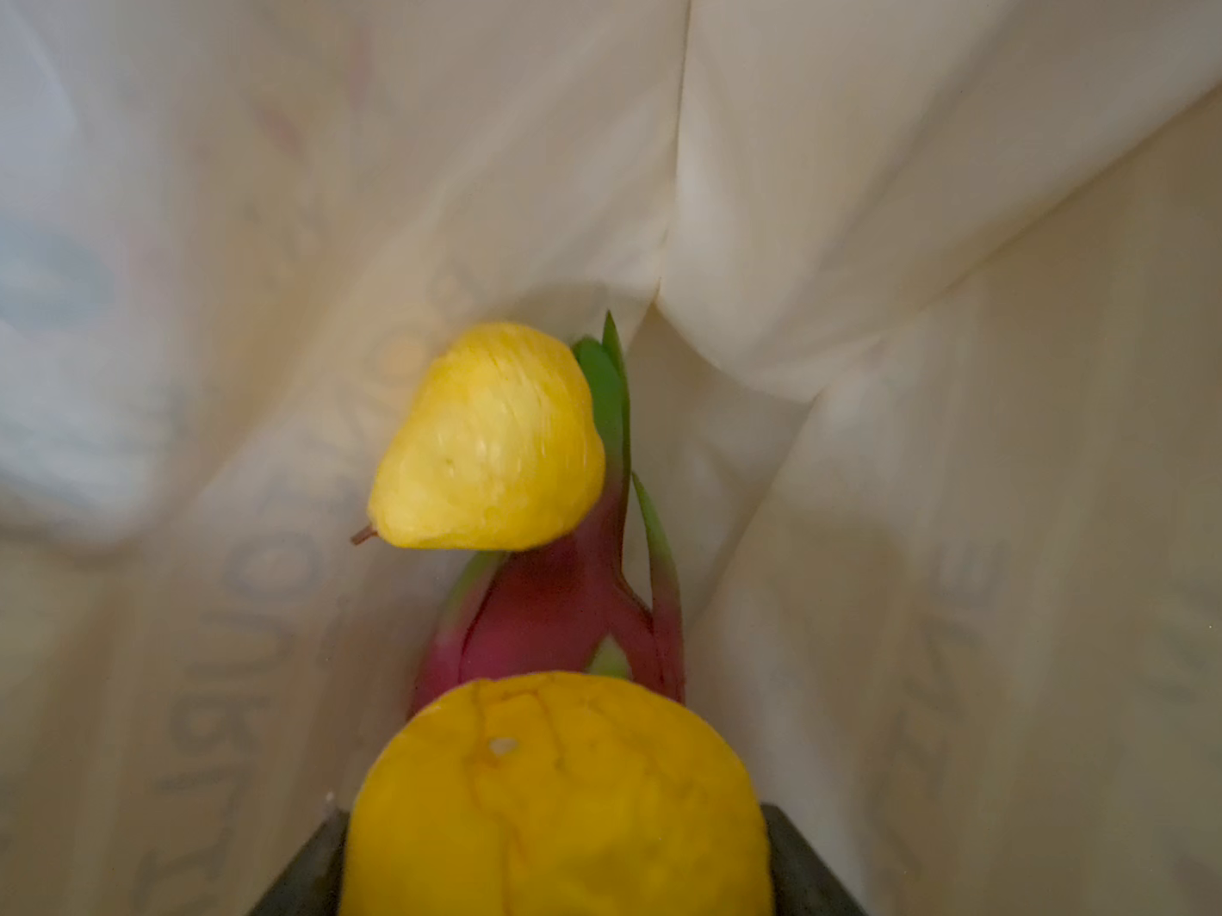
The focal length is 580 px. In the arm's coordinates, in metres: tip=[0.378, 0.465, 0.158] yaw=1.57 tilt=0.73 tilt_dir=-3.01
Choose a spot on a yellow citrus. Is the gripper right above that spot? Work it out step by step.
Yellow citrus: at (548, 832)
Where the gripper would land: (549, 840)
Error right in the picture ~ 0.003 m
Error up in the picture ~ 0.007 m
Picture right, in the arm's axes = (cos(yaw), sin(yaw)) = (cos(1.57), sin(1.57)) = (0.001, 1.000)
Picture up, in the arm's axes = (-sin(yaw), cos(yaw)) = (-1.000, 0.001)
Move = error right * picture right + error up * picture up = 0.003 * (0.001, 1.000) + 0.007 * (-1.000, 0.001) = (-0.007, 0.003) m
Goal = tip + move = (0.378, 0.465) + (-0.007, 0.003) = (0.371, 0.468) m
Length of the move = sqrt((-0.007)**2 + 0.003**2) = 0.008 m
Lined up (within 0.02 m)? 0.008 < 0.02, so yes
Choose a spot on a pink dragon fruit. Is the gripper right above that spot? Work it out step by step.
Pink dragon fruit: at (548, 616)
Where the gripper would land: (549, 840)
Error right in the picture ~ -0.007 m
Error up in the picture ~ 0.039 m
Picture right, in the arm's axes = (cos(yaw), sin(yaw)) = (cos(1.57), sin(1.57)) = (0.001, 1.000)
Picture up, in the arm's axes = (-sin(yaw), cos(yaw)) = (-1.000, 0.001)
Move = error right * picture right + error up * picture up = -0.007 * (0.001, 1.000) + 0.039 * (-1.000, 0.001) = (-0.039, -0.007) m
Goal = tip + move = (0.378, 0.465) + (-0.039, -0.007) = (0.339, 0.458) m
Length of the move = sqrt((-0.039)**2 + (-0.007)**2) = 0.040 m
Lined up (within 0.02 m)? 0.040 >= 0.02, so no
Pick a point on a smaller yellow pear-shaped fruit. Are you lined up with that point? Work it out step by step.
Smaller yellow pear-shaped fruit: at (490, 442)
Where the gripper would land: (549, 840)
Error right in the picture ~ -0.015 m
Error up in the picture ~ 0.071 m
Picture right, in the arm's axes = (cos(yaw), sin(yaw)) = (cos(1.57), sin(1.57)) = (0.001, 1.000)
Picture up, in the arm's axes = (-sin(yaw), cos(yaw)) = (-1.000, 0.001)
Move = error right * picture right + error up * picture up = -0.015 * (0.001, 1.000) + 0.071 * (-1.000, 0.001) = (-0.071, -0.015) m
Goal = tip + move = (0.378, 0.465) + (-0.071, -0.015) = (0.307, 0.450) m
Length of the move = sqrt((-0.071)**2 + (-0.015)**2) = 0.073 m
Lined up (within 0.02 m)? 0.073 >= 0.02, so no
